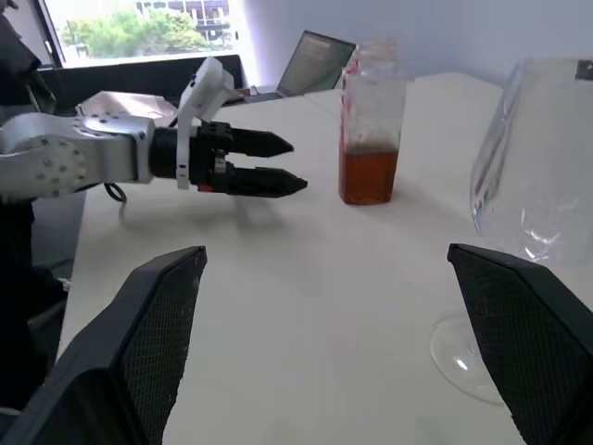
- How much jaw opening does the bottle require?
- ~64 millimetres.
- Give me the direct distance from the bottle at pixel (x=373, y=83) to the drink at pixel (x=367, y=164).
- ~84 millimetres.
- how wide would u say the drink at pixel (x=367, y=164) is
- ~58 millimetres.
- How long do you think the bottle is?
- ~166 millimetres.
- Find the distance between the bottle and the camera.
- ~340 millimetres.
